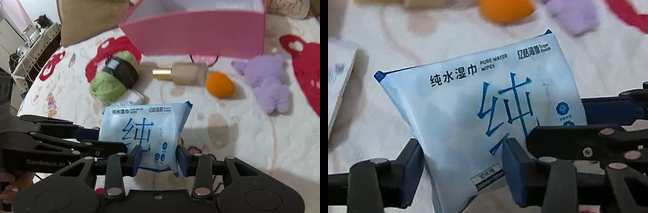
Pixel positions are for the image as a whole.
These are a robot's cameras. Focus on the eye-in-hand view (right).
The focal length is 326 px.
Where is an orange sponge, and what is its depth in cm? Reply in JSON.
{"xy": [505, 4], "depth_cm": 28.9}
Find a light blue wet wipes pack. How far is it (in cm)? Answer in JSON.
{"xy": [479, 99], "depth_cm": 16.0}
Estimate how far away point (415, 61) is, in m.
0.266
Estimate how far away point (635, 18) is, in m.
0.389
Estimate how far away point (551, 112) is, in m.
0.178
